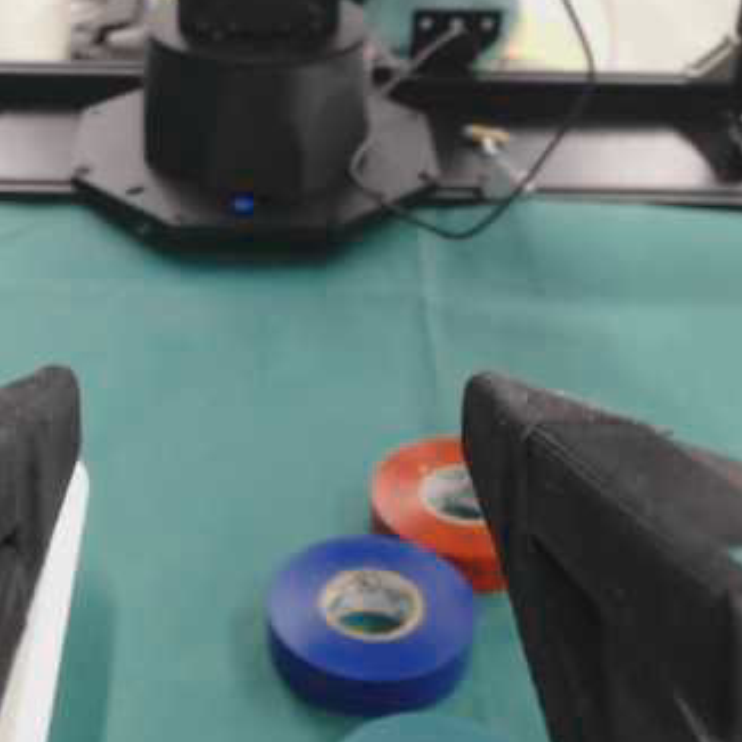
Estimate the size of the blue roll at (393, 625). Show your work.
Real size ≈ 7.2 cm
Edges: (268, 625), (473, 625)
Apparent size = 473 - 268 = 205 px
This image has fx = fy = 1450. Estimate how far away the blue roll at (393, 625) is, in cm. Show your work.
Depth = focal length · real size / apparent size = 1450 · 7.2 / 205 = 50.9 cm
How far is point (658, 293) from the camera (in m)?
0.746
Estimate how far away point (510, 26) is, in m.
1.048
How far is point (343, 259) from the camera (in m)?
0.772
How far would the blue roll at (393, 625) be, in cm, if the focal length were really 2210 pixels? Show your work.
Depth = focal length · real size / apparent size = 2210 · 7.2 / 205 = 77.6 cm
